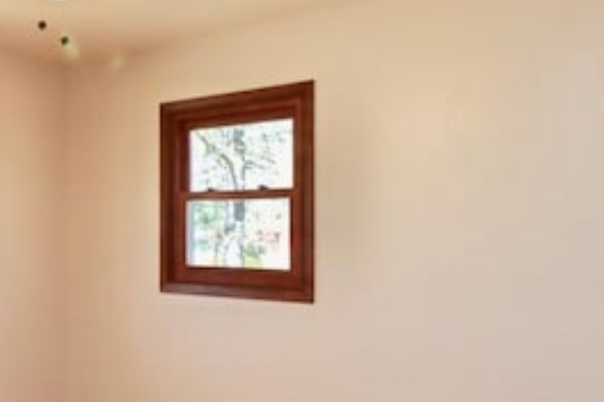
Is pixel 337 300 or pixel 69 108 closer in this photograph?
pixel 337 300

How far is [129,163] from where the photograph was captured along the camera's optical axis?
3.99 m

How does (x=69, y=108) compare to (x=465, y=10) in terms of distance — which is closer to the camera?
(x=465, y=10)

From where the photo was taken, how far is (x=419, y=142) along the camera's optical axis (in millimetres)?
3237

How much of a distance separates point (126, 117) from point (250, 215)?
1.02 m

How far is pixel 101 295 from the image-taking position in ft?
13.3

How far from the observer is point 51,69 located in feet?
13.4

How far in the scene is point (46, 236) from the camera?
4030mm

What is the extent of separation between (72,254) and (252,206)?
134 cm

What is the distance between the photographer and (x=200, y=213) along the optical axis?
12.7 feet

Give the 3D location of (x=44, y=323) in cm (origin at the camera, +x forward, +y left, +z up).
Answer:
(398, 160, -77)

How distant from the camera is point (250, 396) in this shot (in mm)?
3574

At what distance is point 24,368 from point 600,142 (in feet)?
10.3

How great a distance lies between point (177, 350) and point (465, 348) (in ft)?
5.09

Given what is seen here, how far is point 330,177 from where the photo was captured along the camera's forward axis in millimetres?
3412

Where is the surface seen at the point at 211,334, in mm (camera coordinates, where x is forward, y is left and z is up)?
(3699, 507, -737)

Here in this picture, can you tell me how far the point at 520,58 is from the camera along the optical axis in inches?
121

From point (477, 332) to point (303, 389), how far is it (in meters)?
0.88

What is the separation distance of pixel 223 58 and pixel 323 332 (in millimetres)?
1532

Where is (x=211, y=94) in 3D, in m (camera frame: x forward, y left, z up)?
(3.72, 0.51, 0.58)
